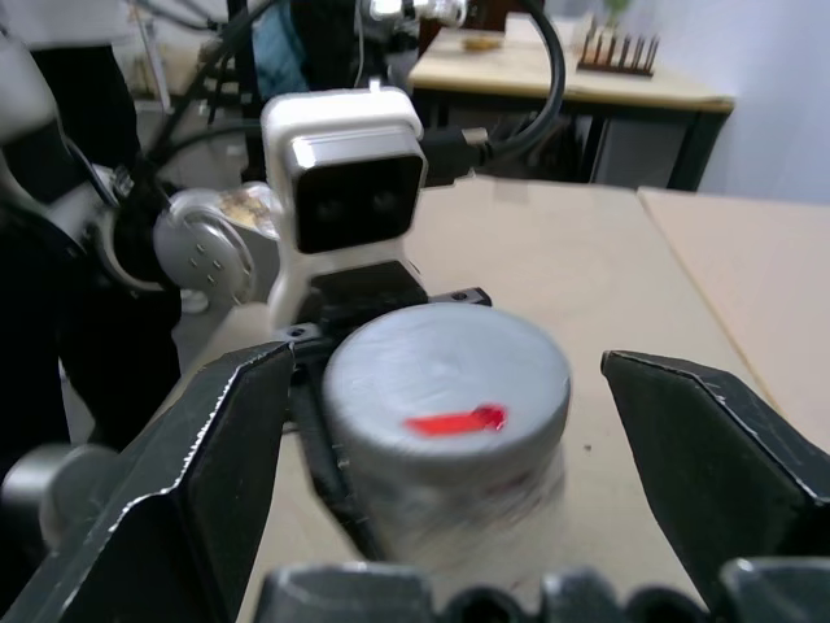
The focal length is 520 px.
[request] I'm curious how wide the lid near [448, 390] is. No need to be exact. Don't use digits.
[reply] five centimetres
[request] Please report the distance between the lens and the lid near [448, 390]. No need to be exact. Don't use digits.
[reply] ten centimetres
